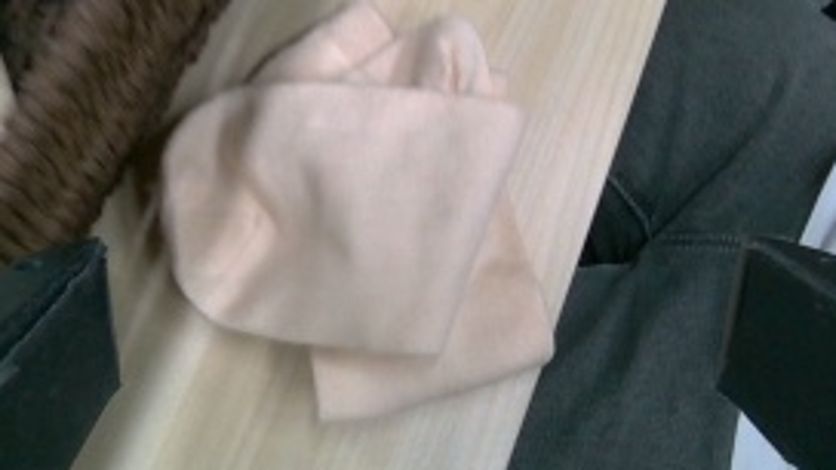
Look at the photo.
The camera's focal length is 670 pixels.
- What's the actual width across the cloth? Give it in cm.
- 10.3 centimeters
